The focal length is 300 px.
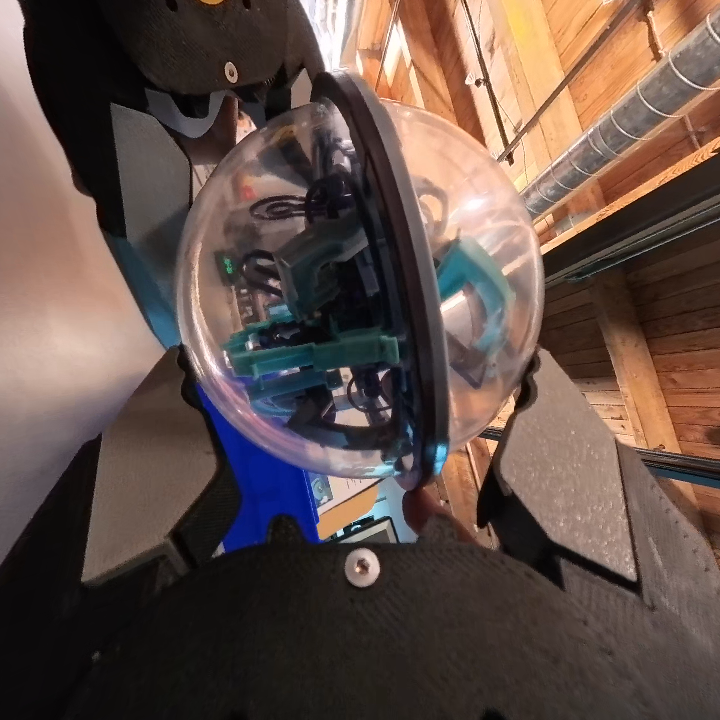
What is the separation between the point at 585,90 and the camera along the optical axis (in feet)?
7.515

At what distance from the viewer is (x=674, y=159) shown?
190.3 centimetres

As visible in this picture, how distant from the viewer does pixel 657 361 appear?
2.240 m

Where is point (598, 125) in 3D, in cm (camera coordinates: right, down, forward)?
(122.6, -120.6, 155.4)

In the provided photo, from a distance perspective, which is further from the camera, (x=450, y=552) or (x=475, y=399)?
(x=475, y=399)

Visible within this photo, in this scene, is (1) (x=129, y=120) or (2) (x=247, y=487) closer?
(1) (x=129, y=120)

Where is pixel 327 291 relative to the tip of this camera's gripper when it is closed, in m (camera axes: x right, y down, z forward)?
(-0.010, -0.007, -0.058)

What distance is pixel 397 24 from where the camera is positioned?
3.801 m

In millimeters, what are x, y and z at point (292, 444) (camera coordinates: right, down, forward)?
(-24, 30, 106)

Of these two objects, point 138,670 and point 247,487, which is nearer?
point 138,670

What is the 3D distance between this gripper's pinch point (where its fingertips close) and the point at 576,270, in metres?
2.877

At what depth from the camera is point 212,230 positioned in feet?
0.333

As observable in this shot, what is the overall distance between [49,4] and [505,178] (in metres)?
0.137

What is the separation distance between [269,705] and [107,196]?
13.9 centimetres

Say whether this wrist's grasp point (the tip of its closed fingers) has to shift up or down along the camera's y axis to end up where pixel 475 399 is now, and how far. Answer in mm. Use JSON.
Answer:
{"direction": "down", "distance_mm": 27}

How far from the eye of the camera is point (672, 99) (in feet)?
4.241

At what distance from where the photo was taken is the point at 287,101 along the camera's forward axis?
143mm

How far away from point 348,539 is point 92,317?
929 mm

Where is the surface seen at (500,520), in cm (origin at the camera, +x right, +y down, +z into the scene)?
(3.2, 3.6, 6.8)

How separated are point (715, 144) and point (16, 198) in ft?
7.608

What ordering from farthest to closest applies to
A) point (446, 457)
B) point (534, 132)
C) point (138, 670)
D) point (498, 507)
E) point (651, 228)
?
point (534, 132) → point (651, 228) → point (446, 457) → point (498, 507) → point (138, 670)

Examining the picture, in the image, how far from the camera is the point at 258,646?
41 millimetres

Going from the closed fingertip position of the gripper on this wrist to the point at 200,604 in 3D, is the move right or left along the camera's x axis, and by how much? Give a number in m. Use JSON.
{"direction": "left", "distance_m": 0.023}

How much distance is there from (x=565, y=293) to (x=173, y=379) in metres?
3.431

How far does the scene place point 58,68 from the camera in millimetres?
84

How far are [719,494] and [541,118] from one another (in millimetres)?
2967

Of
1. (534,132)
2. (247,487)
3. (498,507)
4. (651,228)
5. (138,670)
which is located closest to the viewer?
(138,670)
